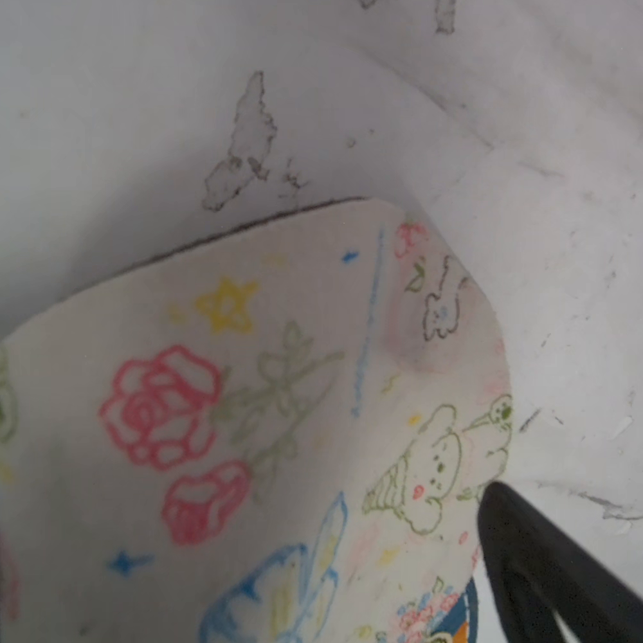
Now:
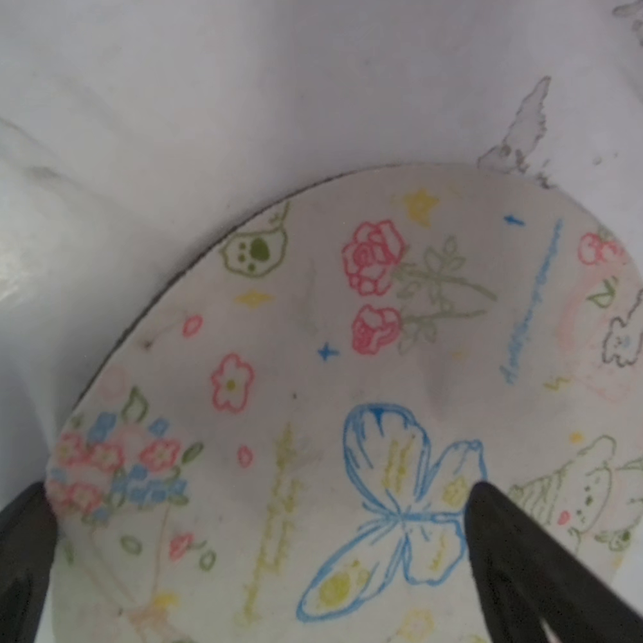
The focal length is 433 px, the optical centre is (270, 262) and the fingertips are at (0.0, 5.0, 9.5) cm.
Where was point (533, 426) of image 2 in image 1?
[376, 434]
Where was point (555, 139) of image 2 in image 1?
[291, 135]
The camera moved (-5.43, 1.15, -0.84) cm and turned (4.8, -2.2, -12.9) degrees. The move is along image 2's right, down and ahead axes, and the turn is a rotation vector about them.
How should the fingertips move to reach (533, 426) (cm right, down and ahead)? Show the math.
Same point in image 1: (376, 434)
Lens distortion: small
Without the rotation = (376, 434) rotated by (-4.8, 2.2, 12.9) degrees = (351, 502)
Shift in x = 351 - 533 = -182 px
Pixels from centre = 351 - 270 = 81 px
Depth = (focal length × move right - pixels from centre × move ahead) / shift = (433 × (-5.43) - 81 × (-0.84)) / (-182) = (-2351.19 - (-68.04)) / (-182) = -2283.15 / (-182) = 12.5 cm
Right of the camera ≈ 7.6 cm
Down from the camera ≈ 4.5 cm
Offset = (right, down, depth) - fingertips = (7.6, 4.5, 12.5) - (0.0, 5.0, 9.5) = (7.6, -0.5, 3.0) cm
Between the fingers? no
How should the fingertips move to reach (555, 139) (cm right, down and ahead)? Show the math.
Same point in image 1: (291, 135)
Lens distortion: small
Without the rotation = (291, 135) rotated by (-4.8, 2.2, 12.9) degrees = (330, 182)
Shift in x = 330 - 555 = -225 px
Pixels from centre = 330 - 270 = 60 px
Depth = (focal length × move right - pixels from centre × move ahead) / shift = (433 × (-5.43) - 60 × (-0.84)) / (-225) = (-2351.19 - (-50.4)) / (-225) = -2300.79 / (-225) = 10.2 cm
Right of the camera ≈ 6.7 cm
Down from the camera ≈ -2.7 cm
Offset = (right, down, depth) - fingertips = (6.7, -2.7, 10.2) - (0.0, 5.0, 9.5) = (6.7, -7.7, 0.7) cm
Between the fingers? no
